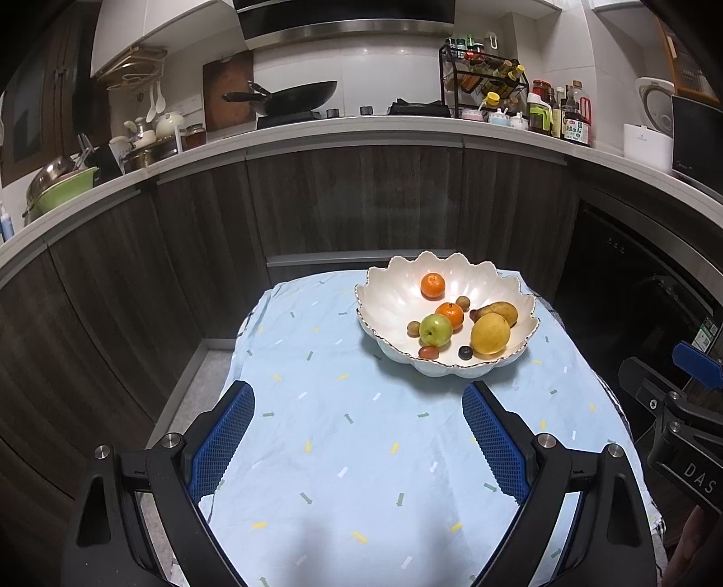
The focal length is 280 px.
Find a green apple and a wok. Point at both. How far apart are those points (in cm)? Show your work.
Green apple: at (435, 328), depth: about 37.1 cm
Wok: at (302, 98), depth: about 70.9 cm
Gap in the image plane: about 77.1 cm
Depth gap = 70.9 - 37.1 = 33.8 cm
Straight-line distance = sqrt(gap in the image plane^2 + depth gap^2) = sqrt(77.1^2 + 33.8^2) = 84.2 cm
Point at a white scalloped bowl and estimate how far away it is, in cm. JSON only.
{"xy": [390, 300], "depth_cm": 47.9}
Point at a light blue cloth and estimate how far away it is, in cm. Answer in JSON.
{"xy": [360, 430], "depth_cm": 30.1}
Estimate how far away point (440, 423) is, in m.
0.299
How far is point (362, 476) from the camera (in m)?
0.252
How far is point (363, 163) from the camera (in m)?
0.651
